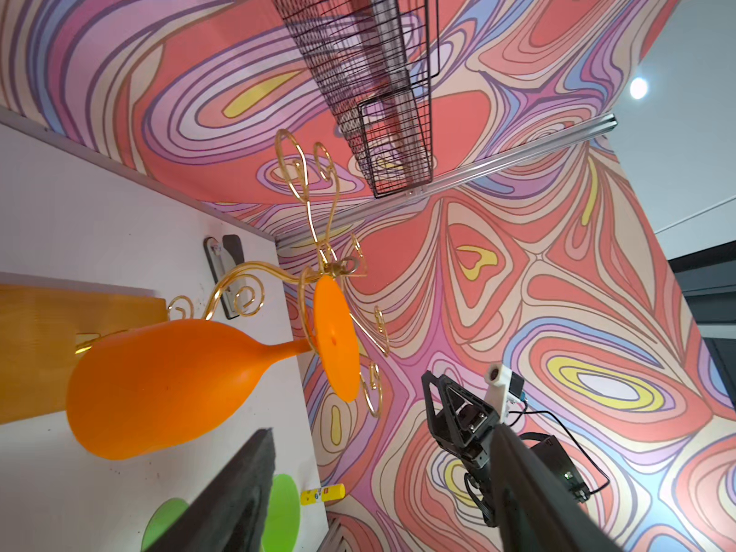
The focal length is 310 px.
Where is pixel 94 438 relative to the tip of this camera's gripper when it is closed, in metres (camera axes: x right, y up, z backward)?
(-0.170, -0.044, -0.101)

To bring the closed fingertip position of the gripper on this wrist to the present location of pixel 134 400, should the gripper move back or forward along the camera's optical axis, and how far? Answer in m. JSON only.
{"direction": "forward", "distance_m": 0.096}

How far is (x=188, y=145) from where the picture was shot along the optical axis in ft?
1.713

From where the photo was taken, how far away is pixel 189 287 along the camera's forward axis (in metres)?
0.554

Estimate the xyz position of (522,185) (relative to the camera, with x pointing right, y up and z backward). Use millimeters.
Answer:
(414, 226, -810)

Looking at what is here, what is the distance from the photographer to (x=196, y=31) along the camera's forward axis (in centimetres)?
36.7

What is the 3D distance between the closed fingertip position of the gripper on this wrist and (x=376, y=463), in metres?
0.824

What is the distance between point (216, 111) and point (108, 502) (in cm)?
49.2

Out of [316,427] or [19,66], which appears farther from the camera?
[316,427]

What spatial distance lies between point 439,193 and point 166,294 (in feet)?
2.251

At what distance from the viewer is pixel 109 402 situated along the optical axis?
0.629 ft

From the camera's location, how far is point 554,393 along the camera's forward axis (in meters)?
0.722

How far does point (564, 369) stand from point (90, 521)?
853 millimetres

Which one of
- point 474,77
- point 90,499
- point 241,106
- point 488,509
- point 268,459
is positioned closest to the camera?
point 268,459

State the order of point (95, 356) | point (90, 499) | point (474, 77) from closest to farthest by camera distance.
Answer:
point (95, 356) < point (90, 499) < point (474, 77)

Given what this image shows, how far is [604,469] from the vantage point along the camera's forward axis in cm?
68.1

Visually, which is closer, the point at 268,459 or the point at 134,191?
the point at 268,459

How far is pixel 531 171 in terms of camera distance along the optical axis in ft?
2.657

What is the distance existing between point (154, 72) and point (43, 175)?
177mm

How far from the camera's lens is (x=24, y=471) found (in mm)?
302

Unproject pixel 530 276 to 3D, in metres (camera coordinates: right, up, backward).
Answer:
(0.412, -0.001, -0.770)

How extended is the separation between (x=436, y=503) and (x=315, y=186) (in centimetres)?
78.3

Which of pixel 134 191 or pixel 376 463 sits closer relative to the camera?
pixel 134 191

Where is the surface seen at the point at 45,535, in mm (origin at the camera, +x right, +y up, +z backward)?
(-304, -229, -304)

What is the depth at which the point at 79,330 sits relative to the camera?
35.7 cm

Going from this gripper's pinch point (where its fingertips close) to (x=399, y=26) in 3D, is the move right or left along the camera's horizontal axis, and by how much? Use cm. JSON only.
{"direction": "right", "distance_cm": 3.6}

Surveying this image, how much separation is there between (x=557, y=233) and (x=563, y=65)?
352mm
